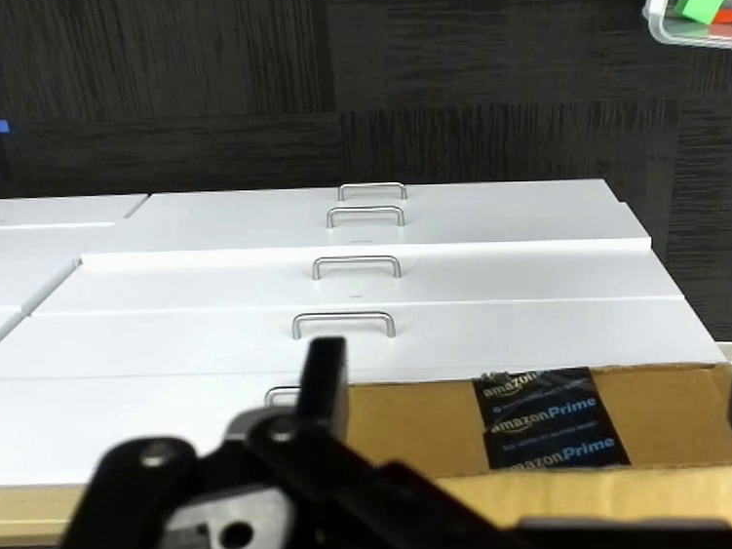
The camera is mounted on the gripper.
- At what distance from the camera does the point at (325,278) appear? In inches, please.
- 36.3 in.
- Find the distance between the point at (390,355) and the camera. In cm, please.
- 73.9 cm.
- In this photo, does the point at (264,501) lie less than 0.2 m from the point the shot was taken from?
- Yes.
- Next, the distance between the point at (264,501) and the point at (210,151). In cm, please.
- 131.3 cm.
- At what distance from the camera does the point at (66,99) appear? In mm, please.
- 1347 mm.
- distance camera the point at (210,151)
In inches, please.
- 53.8 in.
